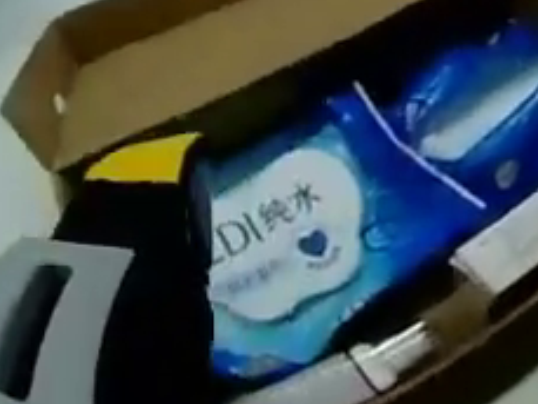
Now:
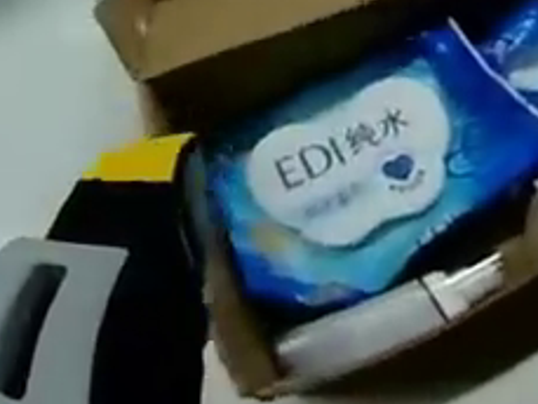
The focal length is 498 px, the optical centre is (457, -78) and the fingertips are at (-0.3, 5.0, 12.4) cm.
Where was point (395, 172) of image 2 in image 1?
[311, 249]
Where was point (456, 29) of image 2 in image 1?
[363, 94]
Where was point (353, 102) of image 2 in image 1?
[264, 176]
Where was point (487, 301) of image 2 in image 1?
[418, 376]
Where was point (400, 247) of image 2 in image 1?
[324, 322]
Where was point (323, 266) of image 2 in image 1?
[253, 338]
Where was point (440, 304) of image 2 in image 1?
[368, 376]
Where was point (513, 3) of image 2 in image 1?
[426, 56]
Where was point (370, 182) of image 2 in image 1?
[287, 258]
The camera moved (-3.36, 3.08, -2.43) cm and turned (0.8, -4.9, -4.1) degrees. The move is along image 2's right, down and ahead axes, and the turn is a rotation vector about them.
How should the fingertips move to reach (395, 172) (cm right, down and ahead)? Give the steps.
Match in image 1: (311, 249)
Lens distortion: too large to triangulate
Depth ≈ 22.1 cm
Right of the camera ≈ -3.0 cm
Down from the camera ≈ 12.3 cm
From the fingertips = (right, down, depth) - fingertips = (-3.0, 12.3, 22.1) - (-0.3, 5.0, 12.4) = (-2.7, 7.3, 9.7) cm
Between the fingers? no
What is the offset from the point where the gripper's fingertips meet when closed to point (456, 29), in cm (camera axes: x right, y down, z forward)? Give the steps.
Match in image 1: (363, 94)
Lens distortion: too large to triangulate
Depth ≈ 26.9 cm
Right of the camera = (x - centre x) · depth / focal length = (456 - 457) · 26.9 / 498 = -0.1 cm
Down from the camera = (y - centre y) · depth / focal length = (29 - (-78)) · 26.9 / 498 = 5.8 cm
From the fingertips = (right, down, depth) - fingertips = (-0.1, 5.8, 26.9) - (-0.3, 5.0, 12.4) = (0.2, 0.8, 14.5) cm
Between the fingers? no
